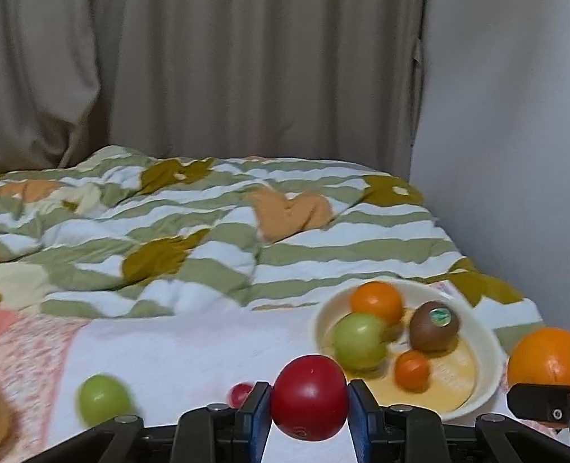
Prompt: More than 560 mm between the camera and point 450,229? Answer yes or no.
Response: Yes

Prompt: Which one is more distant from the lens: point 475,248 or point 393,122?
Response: Point 393,122

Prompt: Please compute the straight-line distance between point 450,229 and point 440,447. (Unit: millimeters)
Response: Around 1293 mm

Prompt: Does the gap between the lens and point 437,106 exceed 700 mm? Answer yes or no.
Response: Yes

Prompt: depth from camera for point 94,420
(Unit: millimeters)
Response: Around 291 mm

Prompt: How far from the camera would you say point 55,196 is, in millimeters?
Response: Around 1049 mm

